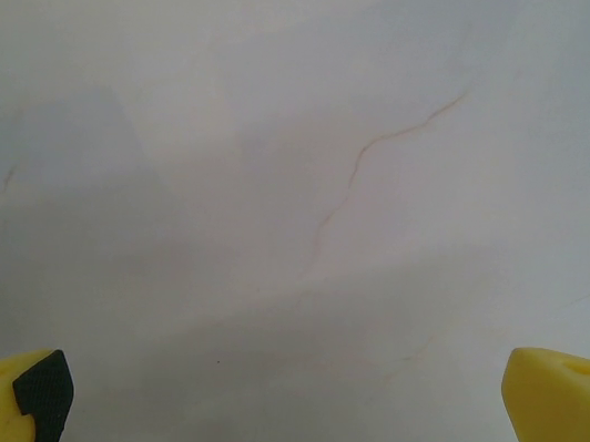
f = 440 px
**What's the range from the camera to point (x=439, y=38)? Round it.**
11 inches

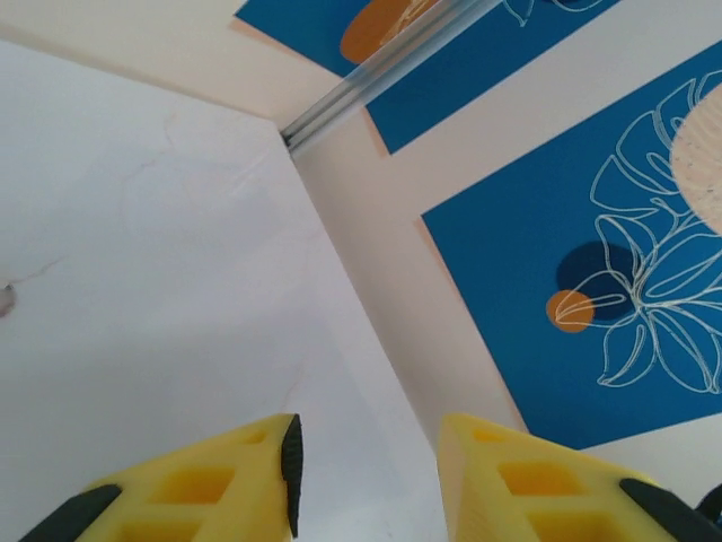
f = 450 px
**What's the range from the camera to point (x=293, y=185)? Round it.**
27 inches

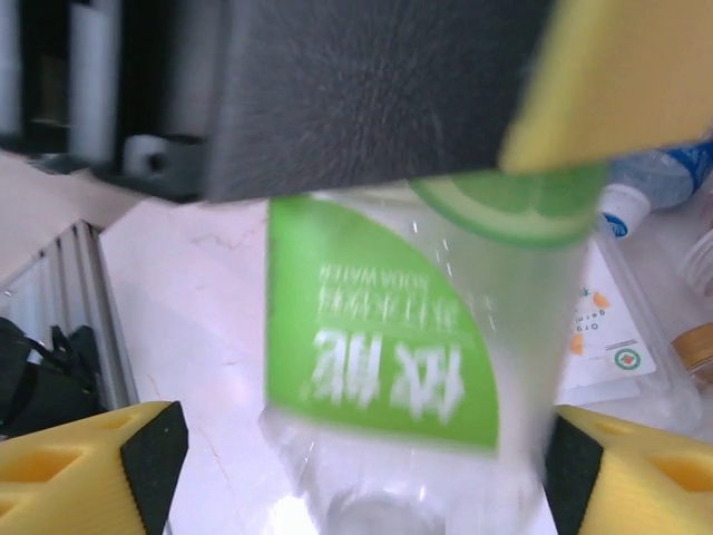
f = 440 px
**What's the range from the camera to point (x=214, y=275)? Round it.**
18 inches

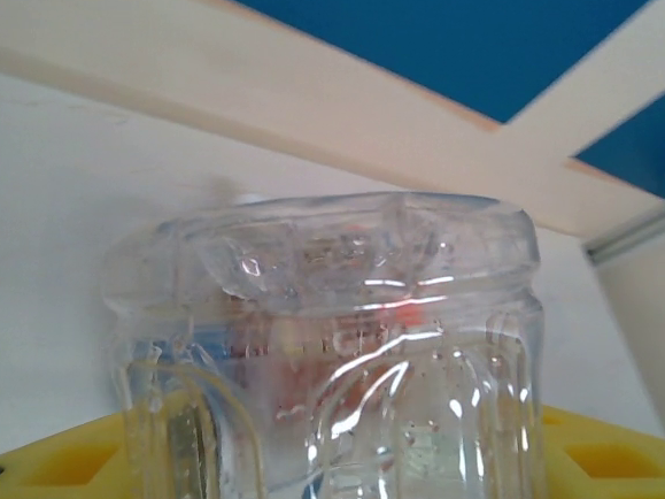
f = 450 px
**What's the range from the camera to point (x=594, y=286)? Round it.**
27 inches

